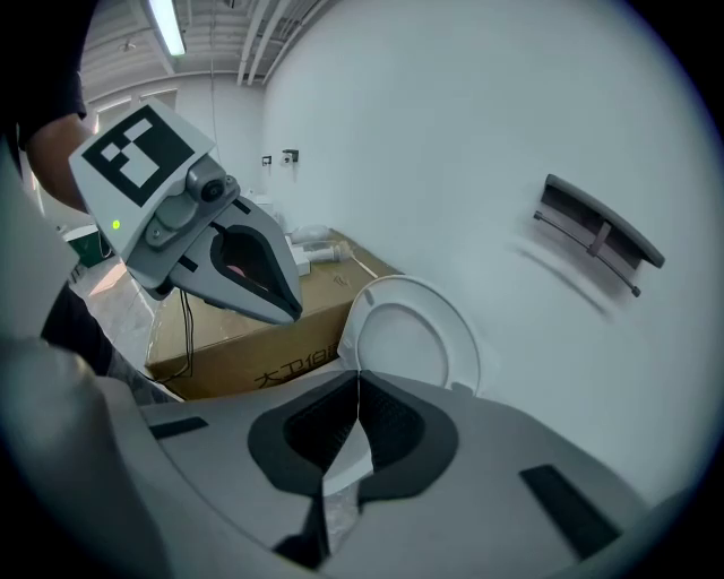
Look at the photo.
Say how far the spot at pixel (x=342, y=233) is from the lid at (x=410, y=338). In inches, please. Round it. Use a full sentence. Between the spot at pixel (x=342, y=233) and the lid at (x=410, y=338), the distance is 29 inches.
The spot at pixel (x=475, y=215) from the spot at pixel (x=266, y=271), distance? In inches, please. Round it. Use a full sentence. The vector from the spot at pixel (x=475, y=215) to the spot at pixel (x=266, y=271) has a length of 20 inches.
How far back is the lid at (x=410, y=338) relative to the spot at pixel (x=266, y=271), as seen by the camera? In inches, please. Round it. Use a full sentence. In this image, the lid at (x=410, y=338) is behind the spot at pixel (x=266, y=271) by roughly 9 inches.
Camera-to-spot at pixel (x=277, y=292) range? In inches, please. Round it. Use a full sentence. The camera is separated from the spot at pixel (x=277, y=292) by 6 inches.
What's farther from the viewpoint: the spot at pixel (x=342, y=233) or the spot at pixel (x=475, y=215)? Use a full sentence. When the spot at pixel (x=342, y=233) and the spot at pixel (x=475, y=215) are compared by camera distance, the farther is the spot at pixel (x=342, y=233).
